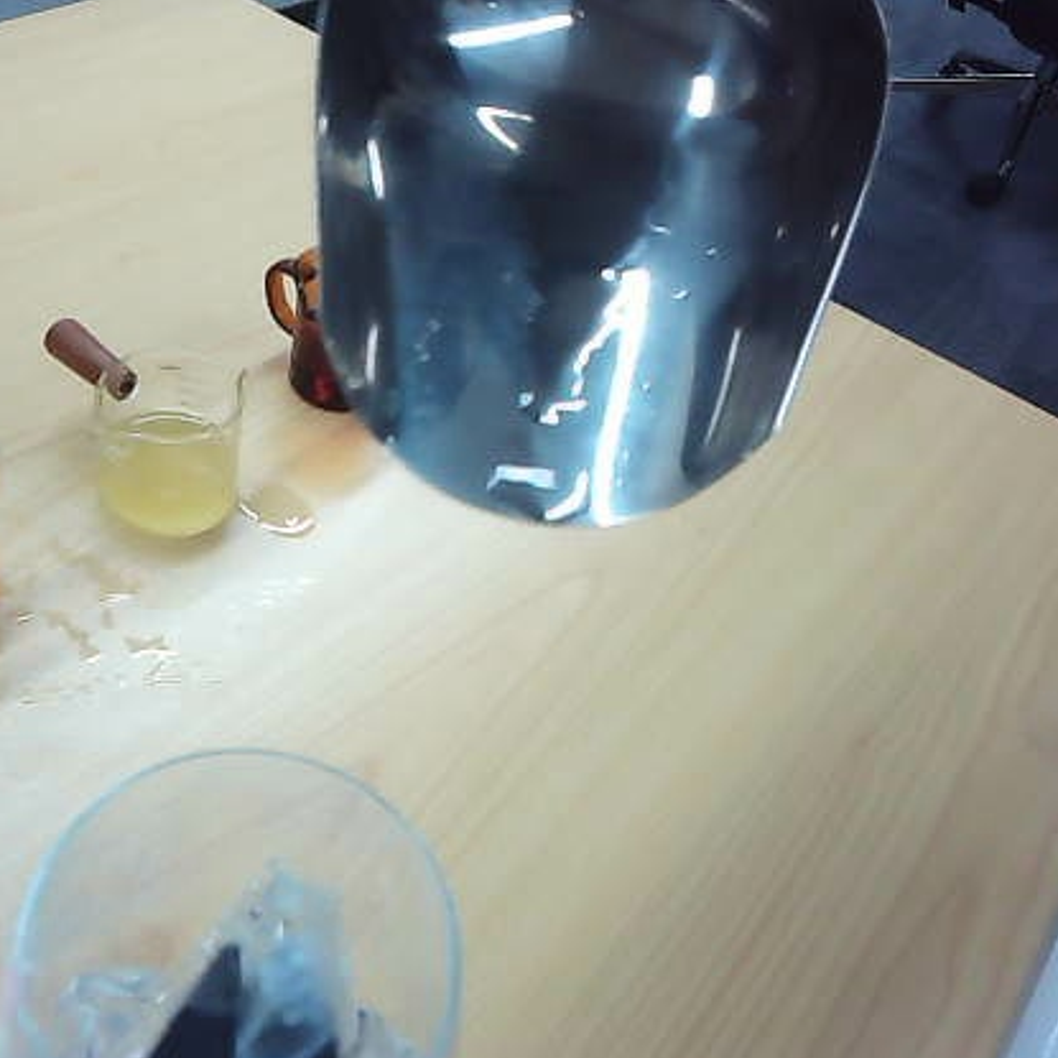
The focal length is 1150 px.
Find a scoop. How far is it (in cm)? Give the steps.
Pixel: (595, 126)
Endpoints: (322, 220), (852, 220)
Apparent span = 852 − 322 = 530 px
Physical span ≈ 11.8 cm
Depth = focal length × physical span ÷ apparent span = 1150 × 11.8 ÷ 530 = 25.6 cm
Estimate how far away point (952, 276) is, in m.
2.366
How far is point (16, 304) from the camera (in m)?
0.593
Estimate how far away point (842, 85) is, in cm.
26.2
